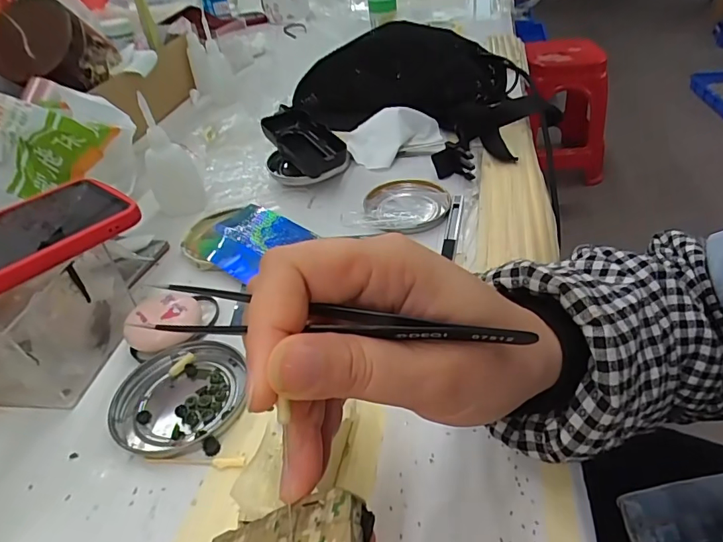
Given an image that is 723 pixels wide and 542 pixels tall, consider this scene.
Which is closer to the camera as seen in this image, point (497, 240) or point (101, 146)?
point (497, 240)

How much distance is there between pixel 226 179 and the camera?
1.725 feet

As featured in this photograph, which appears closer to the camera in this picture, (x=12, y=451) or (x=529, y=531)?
(x=529, y=531)

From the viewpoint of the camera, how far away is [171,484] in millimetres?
264

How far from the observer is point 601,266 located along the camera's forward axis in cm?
24.8

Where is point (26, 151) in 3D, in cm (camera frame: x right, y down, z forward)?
(-25.4, -9.2, 38.9)

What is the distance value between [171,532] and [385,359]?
6.87 inches

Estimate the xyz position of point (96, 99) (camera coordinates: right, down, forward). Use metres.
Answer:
(-0.253, -0.165, 0.483)

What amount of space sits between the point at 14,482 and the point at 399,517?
213 mm

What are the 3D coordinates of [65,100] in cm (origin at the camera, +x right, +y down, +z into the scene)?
(-28.1, -16.4, 48.3)

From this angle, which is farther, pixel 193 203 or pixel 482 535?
pixel 193 203

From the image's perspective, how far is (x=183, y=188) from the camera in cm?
46.1

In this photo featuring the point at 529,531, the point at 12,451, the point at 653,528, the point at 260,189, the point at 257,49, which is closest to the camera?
the point at 529,531

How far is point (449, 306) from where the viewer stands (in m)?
0.156

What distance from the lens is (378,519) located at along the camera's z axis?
0.233 metres

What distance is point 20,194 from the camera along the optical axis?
389 millimetres

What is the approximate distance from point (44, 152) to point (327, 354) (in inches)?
15.26

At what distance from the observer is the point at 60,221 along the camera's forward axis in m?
0.431

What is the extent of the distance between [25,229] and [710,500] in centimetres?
60.1

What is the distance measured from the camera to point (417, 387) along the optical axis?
148 mm

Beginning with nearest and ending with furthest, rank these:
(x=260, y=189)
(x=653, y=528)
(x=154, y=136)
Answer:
(x=653, y=528) → (x=154, y=136) → (x=260, y=189)

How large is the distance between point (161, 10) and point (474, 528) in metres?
0.948

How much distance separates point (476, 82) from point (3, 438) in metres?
0.550
